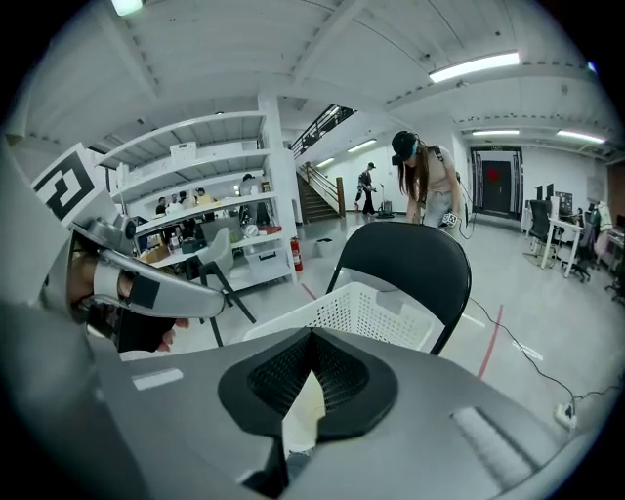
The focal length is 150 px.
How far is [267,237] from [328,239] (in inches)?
44.46

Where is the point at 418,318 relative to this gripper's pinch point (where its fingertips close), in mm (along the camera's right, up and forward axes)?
(246, -92, 171)

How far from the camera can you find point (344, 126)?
3.170 m

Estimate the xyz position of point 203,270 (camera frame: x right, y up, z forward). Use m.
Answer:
(-0.670, -0.100, 0.783)

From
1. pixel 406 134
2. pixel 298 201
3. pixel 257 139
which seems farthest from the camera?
pixel 298 201

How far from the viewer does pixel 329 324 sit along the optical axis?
42.1cm

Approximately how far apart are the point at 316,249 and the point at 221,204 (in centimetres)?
154.4

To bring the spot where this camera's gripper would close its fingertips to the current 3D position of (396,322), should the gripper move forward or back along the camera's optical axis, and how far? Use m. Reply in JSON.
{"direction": "forward", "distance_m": 0.224}

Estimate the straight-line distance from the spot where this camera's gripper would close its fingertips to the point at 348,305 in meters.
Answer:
0.376

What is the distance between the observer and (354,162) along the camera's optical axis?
15.366 feet

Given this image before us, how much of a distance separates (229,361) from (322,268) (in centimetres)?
191.9

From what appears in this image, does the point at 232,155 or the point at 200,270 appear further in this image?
the point at 232,155

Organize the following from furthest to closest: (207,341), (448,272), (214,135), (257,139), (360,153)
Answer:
(360,153), (257,139), (214,135), (207,341), (448,272)

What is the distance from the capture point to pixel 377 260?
446 mm

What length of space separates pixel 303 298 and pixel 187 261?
109.7 cm

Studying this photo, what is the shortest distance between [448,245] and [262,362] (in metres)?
0.400

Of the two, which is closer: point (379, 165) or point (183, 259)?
point (183, 259)

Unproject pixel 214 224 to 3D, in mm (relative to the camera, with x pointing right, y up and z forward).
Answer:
(-900, 280, 1189)

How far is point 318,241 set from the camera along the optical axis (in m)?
2.301

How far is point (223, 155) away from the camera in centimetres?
104.0

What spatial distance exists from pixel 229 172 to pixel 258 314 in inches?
65.59

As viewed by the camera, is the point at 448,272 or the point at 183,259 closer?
the point at 448,272

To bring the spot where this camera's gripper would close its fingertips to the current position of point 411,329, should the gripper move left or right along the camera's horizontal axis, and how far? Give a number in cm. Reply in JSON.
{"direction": "right", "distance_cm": 24.4}

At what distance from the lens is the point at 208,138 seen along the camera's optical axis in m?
1.188

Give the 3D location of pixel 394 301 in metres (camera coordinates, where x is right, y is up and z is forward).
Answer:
(0.205, -0.117, 0.336)

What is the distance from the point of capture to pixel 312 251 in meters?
2.436

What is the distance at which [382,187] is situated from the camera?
4101mm
